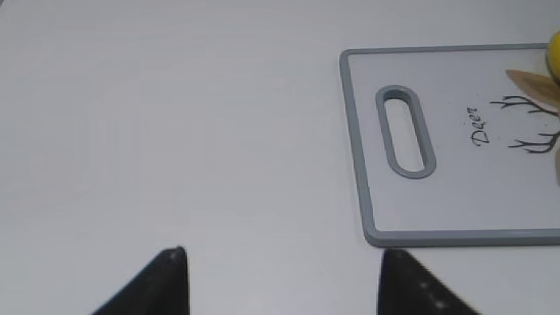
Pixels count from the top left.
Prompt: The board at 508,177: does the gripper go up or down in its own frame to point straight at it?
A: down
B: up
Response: A

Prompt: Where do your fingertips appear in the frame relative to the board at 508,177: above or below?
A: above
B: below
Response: B

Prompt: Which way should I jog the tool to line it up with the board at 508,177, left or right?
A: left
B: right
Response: B

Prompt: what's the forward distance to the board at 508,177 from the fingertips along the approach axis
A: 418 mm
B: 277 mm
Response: B

